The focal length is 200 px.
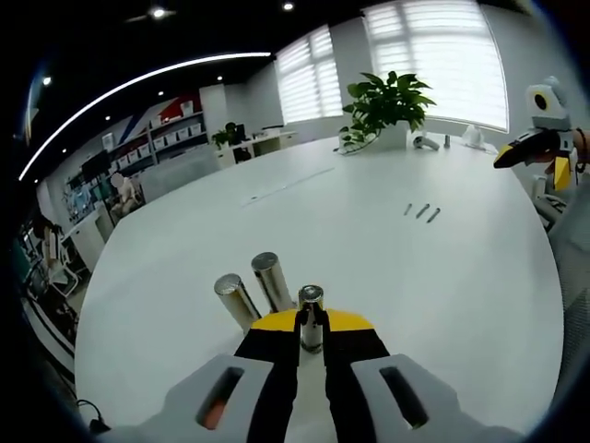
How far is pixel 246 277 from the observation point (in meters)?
0.212

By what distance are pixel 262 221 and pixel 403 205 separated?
0.792ft

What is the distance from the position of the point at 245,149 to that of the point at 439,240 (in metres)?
4.189

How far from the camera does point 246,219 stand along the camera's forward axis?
34.4cm

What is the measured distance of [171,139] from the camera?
11.429 ft

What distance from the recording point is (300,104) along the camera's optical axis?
328.0 centimetres

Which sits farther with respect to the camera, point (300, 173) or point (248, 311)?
point (300, 173)

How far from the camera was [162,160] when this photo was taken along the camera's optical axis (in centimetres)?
355.8

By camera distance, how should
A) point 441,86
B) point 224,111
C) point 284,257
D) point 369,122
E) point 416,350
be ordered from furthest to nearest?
point 224,111
point 441,86
point 369,122
point 284,257
point 416,350

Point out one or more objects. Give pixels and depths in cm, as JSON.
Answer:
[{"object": "metal pin", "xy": [311, 299], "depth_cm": 10.7}]

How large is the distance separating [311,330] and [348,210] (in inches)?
8.92

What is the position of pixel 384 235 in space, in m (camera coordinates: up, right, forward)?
(-0.014, 0.099, 0.240)

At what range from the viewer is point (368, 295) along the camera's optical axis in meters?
0.166

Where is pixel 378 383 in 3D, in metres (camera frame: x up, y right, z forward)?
(-0.050, 0.022, 0.044)

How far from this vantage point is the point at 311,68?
2.655 meters

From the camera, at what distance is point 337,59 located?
213.8cm

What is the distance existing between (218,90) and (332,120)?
136.61 inches

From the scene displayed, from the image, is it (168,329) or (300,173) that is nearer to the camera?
(168,329)
